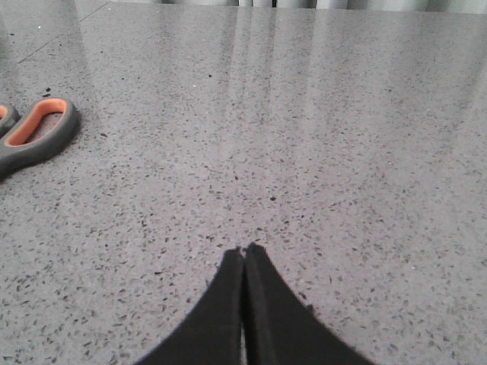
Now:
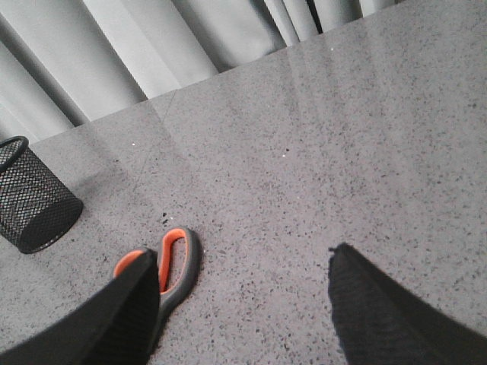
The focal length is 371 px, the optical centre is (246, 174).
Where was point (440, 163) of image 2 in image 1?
[347, 120]
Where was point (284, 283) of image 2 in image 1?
[163, 173]
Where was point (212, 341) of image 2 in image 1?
[57, 204]
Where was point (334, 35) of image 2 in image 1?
[286, 12]
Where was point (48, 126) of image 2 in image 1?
out of view
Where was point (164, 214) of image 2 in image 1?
[48, 90]
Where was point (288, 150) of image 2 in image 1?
[210, 76]
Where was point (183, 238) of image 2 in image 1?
[61, 113]
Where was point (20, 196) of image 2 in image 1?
out of view
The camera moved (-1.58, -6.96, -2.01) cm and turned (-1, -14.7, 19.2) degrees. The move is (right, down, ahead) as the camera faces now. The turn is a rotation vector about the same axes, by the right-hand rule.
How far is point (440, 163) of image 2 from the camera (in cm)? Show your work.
Same point in image 1: (347, 120)
Lens distortion: small
Without the rotation = (347, 120) rotated by (1, 14.7, -19.2) degrees = (430, 57)
Disparity in y = 57 - 163 = -106 px
Pixels from centre = 57 - 174 = -117 px
Depth = (focal length * move down - pixels from centre * move ahead) / disparity = (371 * (-6.96) - (-117) * (-2.01)) / (-106) = (-2582.16 - 235.17) / (-106) = -2817.33 / (-106) = 26.6 cm
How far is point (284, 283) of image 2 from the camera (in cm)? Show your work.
Same point in image 1: (163, 173)
Lens distortion: small
Without the rotation = (163, 173) rotated by (1, 14.7, -19.2) degrees = (261, 178)
Disparity in y = 178 - 283 = -105 px
Pixels from centre = 178 - 174 = 4 px
Depth = (focal length * move down - pixels from centre * move ahead) / disparity = (371 * (-6.96) - 4 * (-2.01)) / (-105) = (-2582.16 - (-8.04)) / (-105) = -2574.12 / (-105) = 24.5 cm
